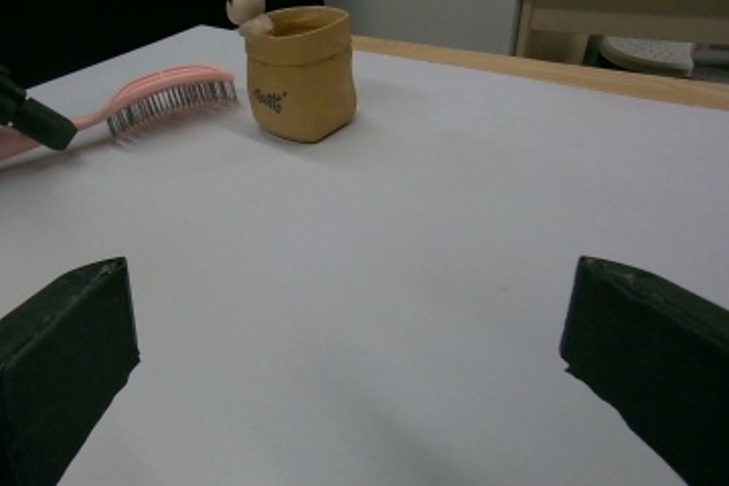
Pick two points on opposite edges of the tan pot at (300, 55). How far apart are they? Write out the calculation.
Actual size ≈ 7.6 cm
Edge pixels: (247, 78), (352, 70)
Apparent size = √((352 − 247)² + (78 − 70)²) = 105 px
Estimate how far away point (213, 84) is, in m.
0.402
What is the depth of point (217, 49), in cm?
55.2
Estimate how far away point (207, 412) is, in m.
0.173
